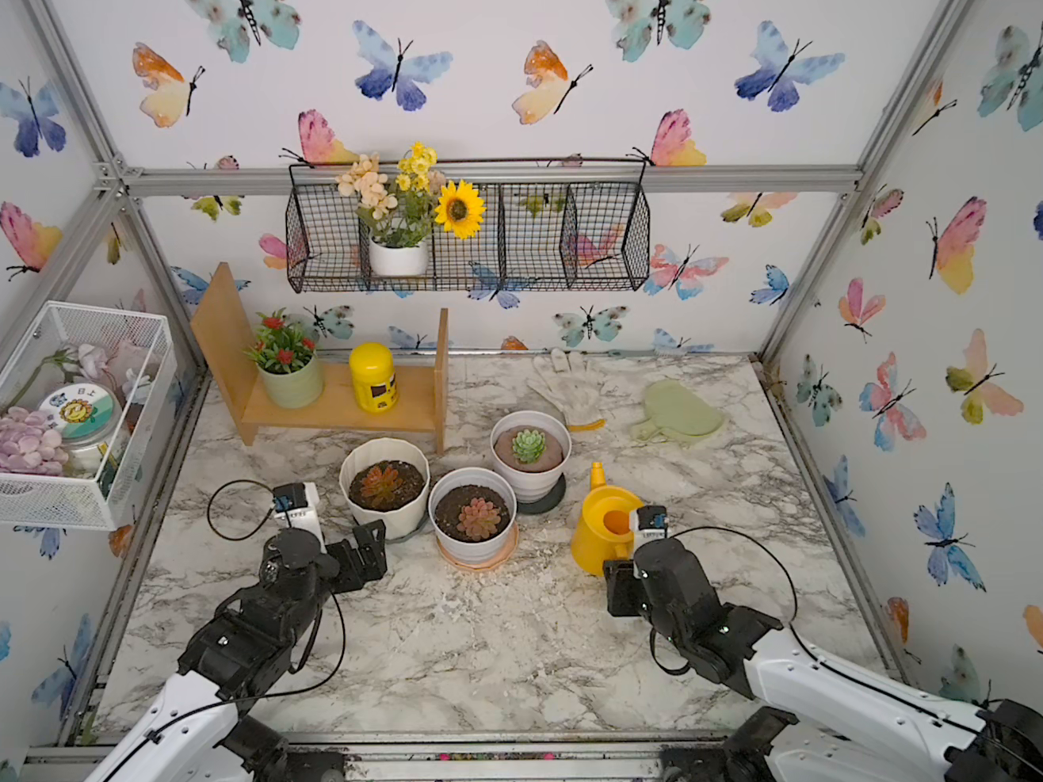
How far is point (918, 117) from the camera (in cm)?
85.7
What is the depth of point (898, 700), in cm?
48.9
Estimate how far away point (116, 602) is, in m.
0.957
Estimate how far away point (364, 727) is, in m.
0.801
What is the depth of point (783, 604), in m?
0.907
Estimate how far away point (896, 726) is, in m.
0.474
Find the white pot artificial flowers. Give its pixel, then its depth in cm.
(401, 207), 87.6 cm
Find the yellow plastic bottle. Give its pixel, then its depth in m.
(373, 372), 0.983 m
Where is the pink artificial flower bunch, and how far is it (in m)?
(2, 440), 0.595 m
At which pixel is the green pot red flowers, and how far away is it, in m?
(291, 375), 0.974 m
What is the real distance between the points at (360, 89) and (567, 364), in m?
0.625
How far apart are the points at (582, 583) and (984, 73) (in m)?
0.853
